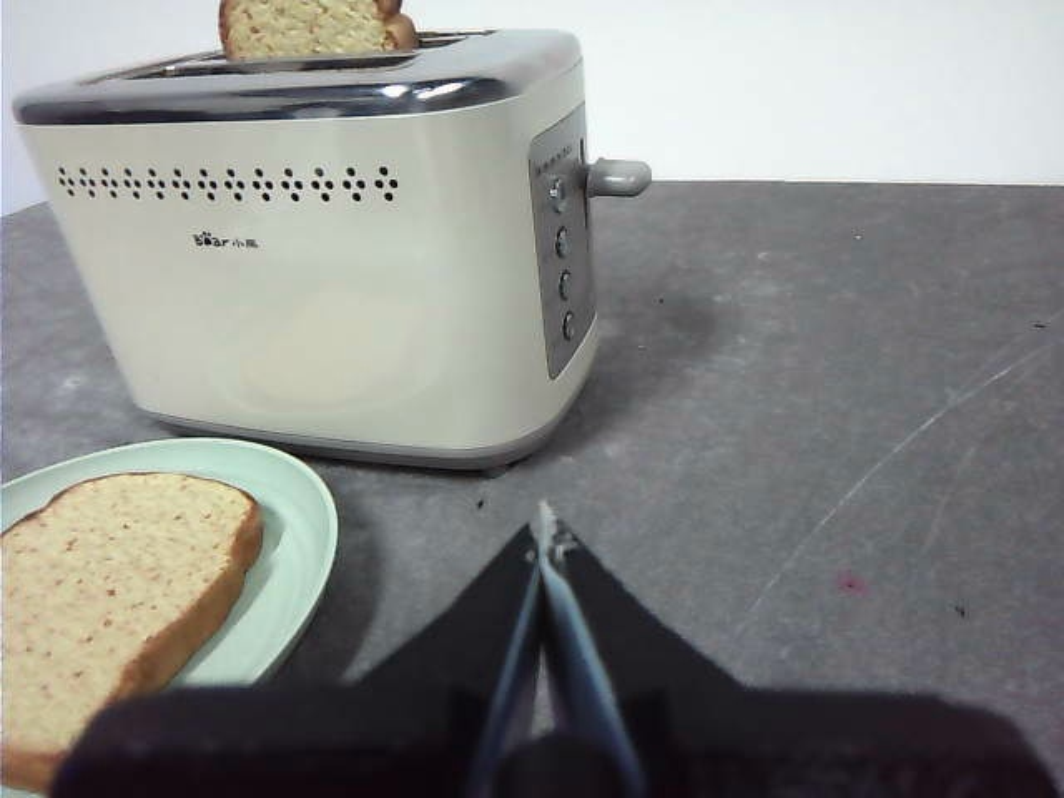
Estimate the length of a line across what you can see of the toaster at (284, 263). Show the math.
Physical size ≈ 24.2 cm
Edges: (83, 280), (591, 239)
Size in pixels = √((591 - 83)² + (280 - 239)²) = 510 px
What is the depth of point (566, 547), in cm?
11.8
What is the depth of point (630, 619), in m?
0.095
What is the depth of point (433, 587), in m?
0.301
